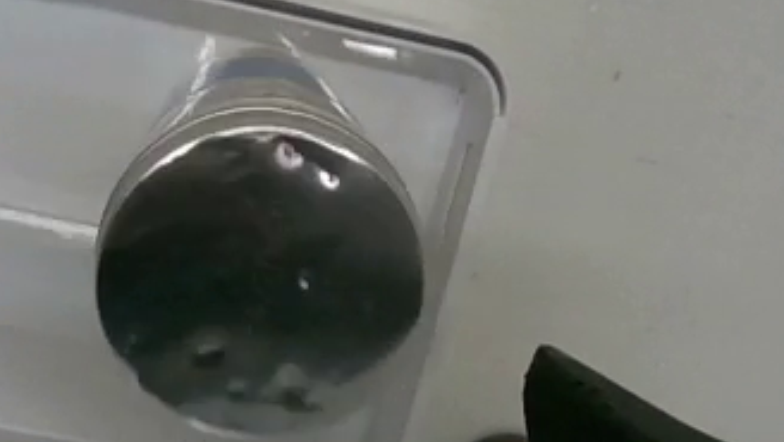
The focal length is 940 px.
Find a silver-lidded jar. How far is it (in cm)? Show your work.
Pixel: (259, 242)
Opposite edges: (133, 164), (400, 341)
Apparent span = √((400 - 133)² + (341 - 164)²) = 320 px
Real span ≈ 5.4 cm
Distance = focal length × real span / apparent span = 940 × 5.4 / 320 = 15.9 cm
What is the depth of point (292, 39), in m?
0.29
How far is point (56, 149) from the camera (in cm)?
29.9
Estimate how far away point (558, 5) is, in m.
0.30
